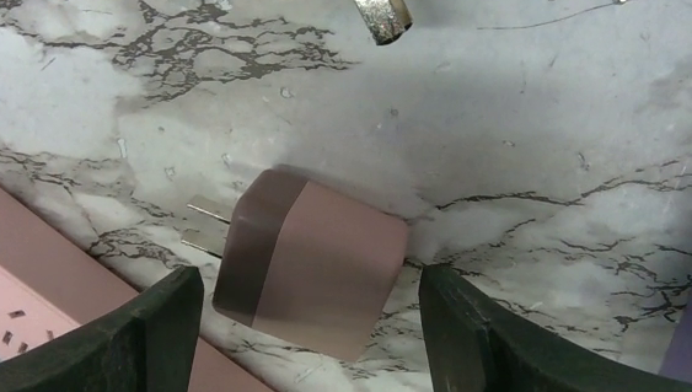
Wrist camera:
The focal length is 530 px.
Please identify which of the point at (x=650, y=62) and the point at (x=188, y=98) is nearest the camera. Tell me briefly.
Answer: Looks like the point at (x=650, y=62).
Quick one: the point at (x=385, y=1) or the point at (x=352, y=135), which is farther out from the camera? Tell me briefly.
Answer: I think the point at (x=352, y=135).
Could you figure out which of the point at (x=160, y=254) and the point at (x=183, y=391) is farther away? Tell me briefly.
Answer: I'd go with the point at (x=160, y=254).
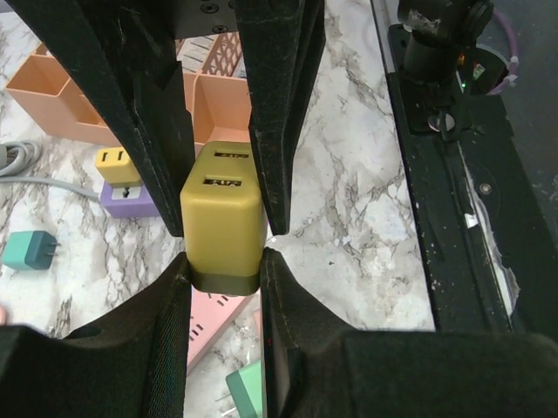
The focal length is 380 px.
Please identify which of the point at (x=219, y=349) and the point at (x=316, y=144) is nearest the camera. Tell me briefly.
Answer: Looks like the point at (x=219, y=349).
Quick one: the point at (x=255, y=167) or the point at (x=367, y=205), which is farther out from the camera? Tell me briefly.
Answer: I think the point at (x=367, y=205).
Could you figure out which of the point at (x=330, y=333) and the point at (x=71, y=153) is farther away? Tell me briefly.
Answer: I'd go with the point at (x=71, y=153).
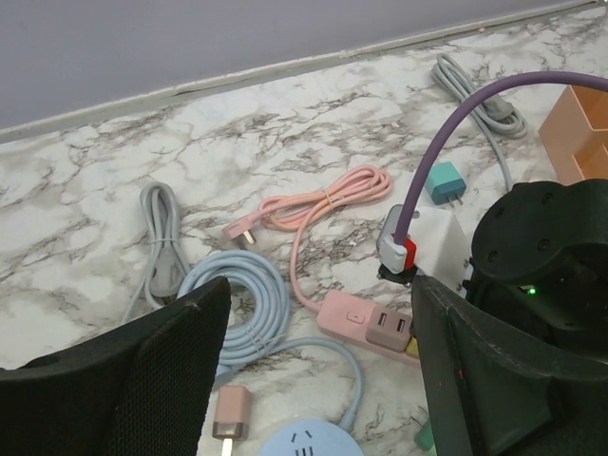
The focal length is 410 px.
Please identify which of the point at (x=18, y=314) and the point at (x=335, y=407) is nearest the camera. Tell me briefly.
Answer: Looks like the point at (x=335, y=407).
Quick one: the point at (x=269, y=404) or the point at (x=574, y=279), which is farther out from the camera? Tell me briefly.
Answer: I think the point at (x=269, y=404).
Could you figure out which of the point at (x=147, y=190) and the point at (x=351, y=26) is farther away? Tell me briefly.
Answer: I'd go with the point at (x=351, y=26).
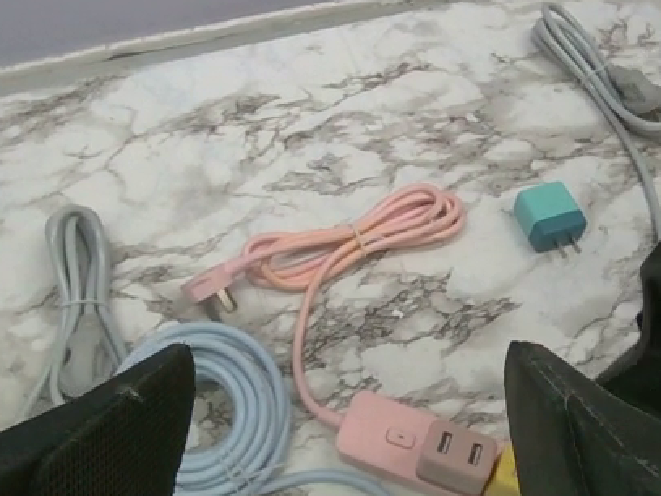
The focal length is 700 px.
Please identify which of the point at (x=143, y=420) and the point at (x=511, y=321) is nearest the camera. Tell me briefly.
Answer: Looks like the point at (x=143, y=420).
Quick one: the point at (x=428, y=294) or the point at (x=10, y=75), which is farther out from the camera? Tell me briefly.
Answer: I think the point at (x=10, y=75).
